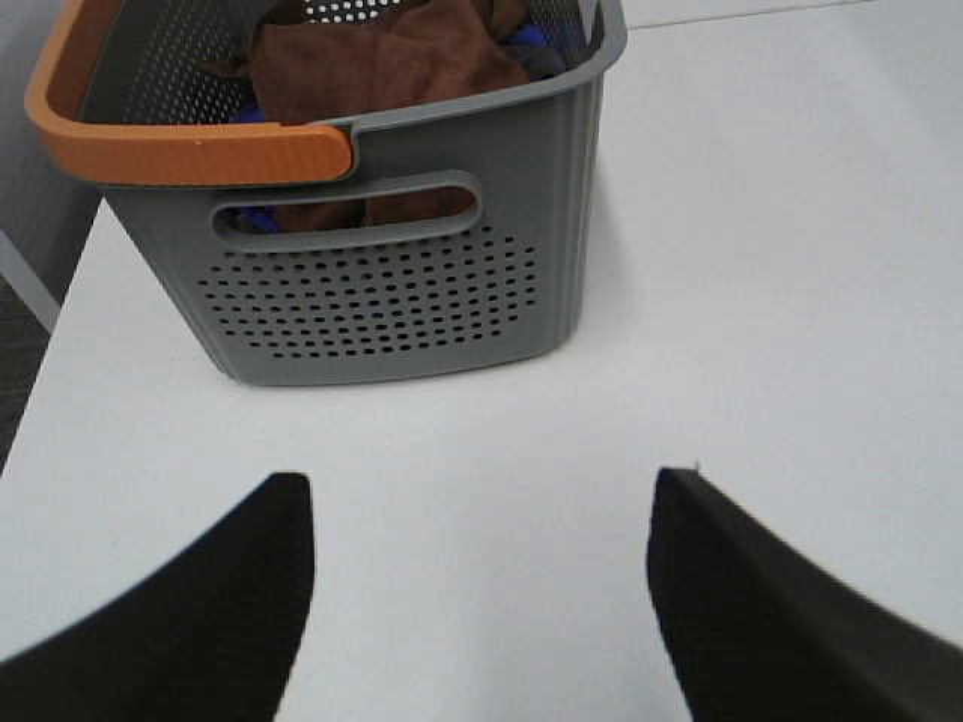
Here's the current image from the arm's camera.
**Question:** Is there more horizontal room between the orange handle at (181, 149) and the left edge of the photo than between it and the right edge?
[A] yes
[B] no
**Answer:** B

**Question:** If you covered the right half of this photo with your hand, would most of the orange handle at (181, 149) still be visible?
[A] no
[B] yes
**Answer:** B

